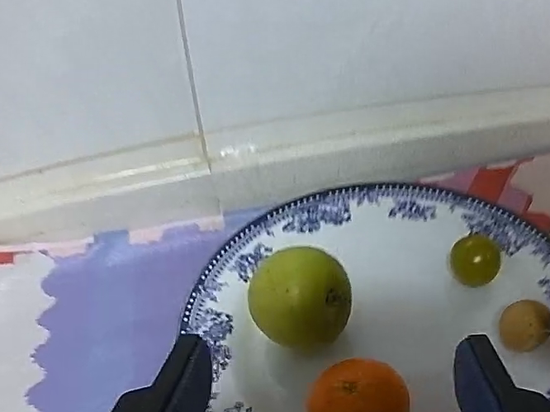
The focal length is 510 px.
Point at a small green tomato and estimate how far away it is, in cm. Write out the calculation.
Pixel: (476, 258)
Edge pixels: (470, 287), (479, 234)
Span in pixels = sqrt((479 - 470)^2 + (287 - 234)^2) = 54 px
Real span ≈ 2.9 cm
Depth = focal length * real span / span in pixels = 510 * 2.9 / 54 = 27.4 cm
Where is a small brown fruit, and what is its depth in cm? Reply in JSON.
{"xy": [526, 324], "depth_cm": 23.3}
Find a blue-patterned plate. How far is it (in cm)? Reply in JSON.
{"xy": [406, 308], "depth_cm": 26.5}
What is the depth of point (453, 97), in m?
0.334
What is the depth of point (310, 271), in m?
0.229
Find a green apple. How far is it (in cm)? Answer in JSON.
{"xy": [299, 295], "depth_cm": 22.4}
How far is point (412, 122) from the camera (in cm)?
33.4
